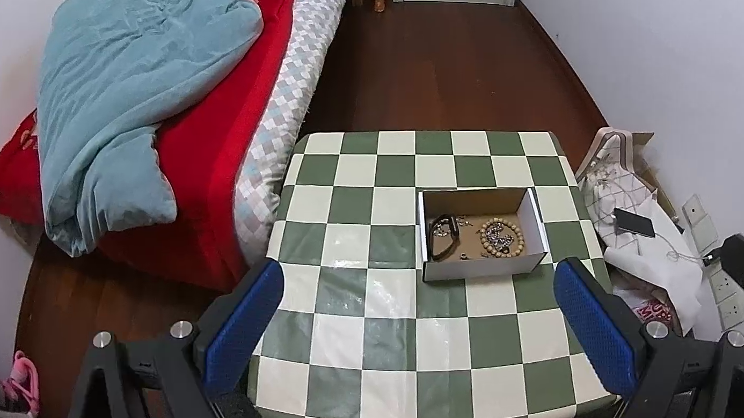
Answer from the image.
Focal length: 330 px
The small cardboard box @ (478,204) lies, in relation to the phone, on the left side of it in the image.
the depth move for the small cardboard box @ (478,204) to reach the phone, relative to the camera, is farther
